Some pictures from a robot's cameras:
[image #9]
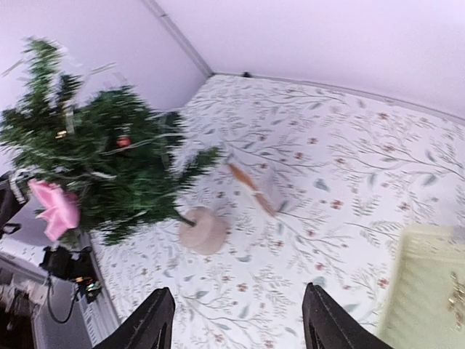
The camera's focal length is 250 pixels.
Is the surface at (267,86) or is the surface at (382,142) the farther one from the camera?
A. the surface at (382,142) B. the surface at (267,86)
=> B
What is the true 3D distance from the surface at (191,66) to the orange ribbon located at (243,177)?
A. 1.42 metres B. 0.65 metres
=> B
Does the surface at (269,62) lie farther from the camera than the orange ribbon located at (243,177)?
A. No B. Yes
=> B
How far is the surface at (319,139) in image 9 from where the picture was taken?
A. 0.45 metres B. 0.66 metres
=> A
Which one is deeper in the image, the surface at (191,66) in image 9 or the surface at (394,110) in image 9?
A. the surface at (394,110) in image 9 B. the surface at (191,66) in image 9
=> B
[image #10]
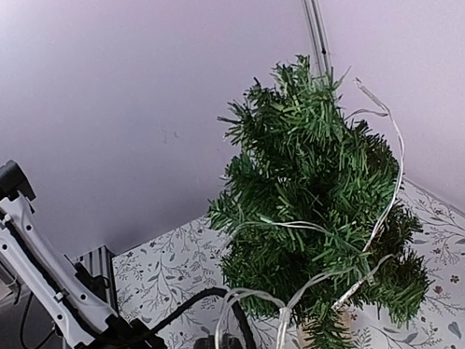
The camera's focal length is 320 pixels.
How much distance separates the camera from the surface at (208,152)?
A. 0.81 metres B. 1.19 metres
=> A
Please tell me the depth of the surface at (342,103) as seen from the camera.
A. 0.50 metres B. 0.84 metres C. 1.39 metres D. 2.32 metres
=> B
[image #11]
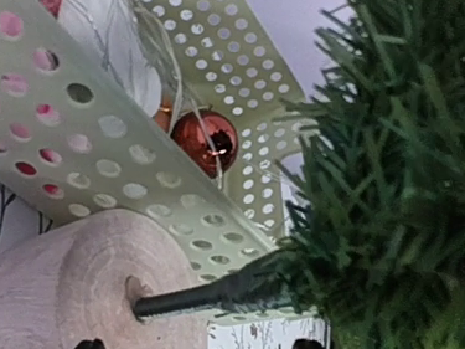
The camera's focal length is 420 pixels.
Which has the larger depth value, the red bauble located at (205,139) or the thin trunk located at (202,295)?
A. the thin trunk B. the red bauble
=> B
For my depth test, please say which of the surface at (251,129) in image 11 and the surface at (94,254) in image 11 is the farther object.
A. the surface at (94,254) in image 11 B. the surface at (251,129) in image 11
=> B
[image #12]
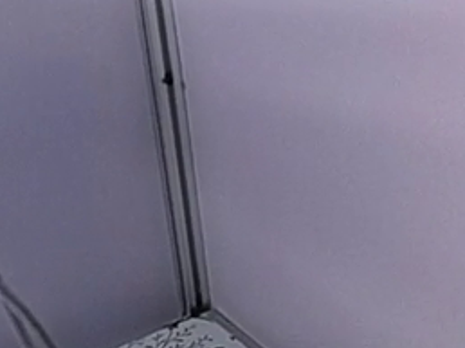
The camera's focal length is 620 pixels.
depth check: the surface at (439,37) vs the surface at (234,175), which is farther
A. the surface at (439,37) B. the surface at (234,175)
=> B
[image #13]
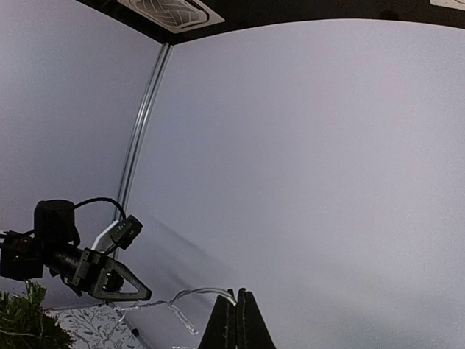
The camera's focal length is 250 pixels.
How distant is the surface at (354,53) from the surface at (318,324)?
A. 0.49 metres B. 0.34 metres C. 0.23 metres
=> A
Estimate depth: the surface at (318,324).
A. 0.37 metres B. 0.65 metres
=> A
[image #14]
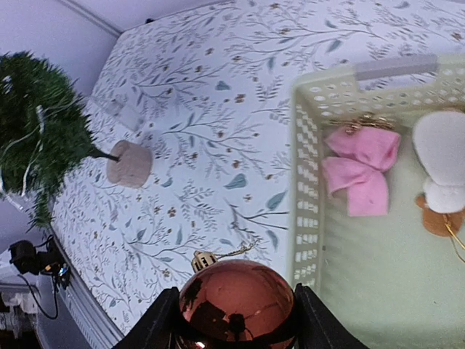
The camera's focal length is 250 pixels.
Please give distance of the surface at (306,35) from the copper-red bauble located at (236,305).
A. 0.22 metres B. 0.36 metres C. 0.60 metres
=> B
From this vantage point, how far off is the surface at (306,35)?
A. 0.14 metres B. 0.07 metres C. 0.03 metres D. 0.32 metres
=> D
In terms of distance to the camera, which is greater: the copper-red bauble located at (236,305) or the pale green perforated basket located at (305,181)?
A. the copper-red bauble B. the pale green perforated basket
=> B
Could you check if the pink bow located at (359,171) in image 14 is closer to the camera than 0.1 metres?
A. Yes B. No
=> B
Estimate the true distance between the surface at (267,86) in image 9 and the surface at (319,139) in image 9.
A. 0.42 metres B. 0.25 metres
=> B
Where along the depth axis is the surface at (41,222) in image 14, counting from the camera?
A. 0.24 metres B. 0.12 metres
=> A
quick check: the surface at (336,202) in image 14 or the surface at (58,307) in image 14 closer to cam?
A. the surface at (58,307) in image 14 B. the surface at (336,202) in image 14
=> B
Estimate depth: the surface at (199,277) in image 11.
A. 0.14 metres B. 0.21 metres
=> B
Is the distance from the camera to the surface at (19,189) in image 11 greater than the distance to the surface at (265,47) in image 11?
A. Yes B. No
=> B
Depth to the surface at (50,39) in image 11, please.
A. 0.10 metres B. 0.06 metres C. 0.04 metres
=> A
